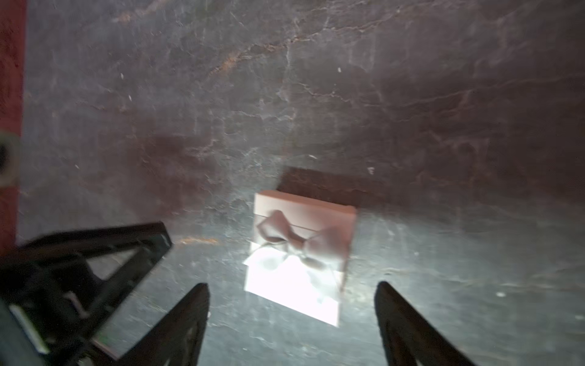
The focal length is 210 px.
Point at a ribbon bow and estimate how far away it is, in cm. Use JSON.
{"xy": [321, 250], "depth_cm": 13.8}
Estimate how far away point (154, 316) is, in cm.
25.0
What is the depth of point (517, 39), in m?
0.130
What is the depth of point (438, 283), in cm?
15.0
